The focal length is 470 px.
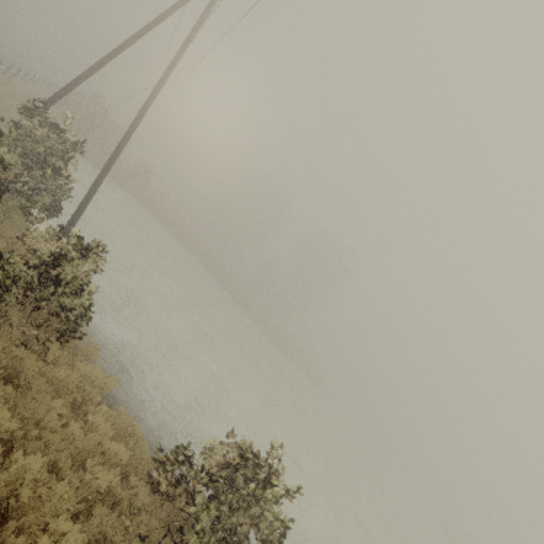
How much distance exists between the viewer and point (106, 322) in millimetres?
14016

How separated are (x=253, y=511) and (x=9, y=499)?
3.41 m

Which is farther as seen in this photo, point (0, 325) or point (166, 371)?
point (166, 371)

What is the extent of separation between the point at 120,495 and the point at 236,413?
11.7 metres

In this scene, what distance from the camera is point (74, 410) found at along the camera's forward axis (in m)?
8.98

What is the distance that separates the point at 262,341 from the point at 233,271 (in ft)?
91.6

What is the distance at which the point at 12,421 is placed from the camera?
21.6ft

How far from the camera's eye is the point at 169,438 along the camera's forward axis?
1207 centimetres

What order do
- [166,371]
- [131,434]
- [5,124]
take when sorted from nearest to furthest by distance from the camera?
[131,434] < [166,371] < [5,124]

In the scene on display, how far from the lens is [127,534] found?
752cm

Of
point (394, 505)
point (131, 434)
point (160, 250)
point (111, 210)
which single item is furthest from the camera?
point (394, 505)

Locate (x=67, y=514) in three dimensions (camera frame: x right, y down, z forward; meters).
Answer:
(-2.88, 3.33, 6.83)

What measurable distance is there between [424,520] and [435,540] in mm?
3277

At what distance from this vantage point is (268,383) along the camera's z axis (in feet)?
102

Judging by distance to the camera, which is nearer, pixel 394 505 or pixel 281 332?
pixel 394 505

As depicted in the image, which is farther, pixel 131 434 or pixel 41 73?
pixel 41 73

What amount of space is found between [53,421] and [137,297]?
38.7 feet

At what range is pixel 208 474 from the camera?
24.9 ft
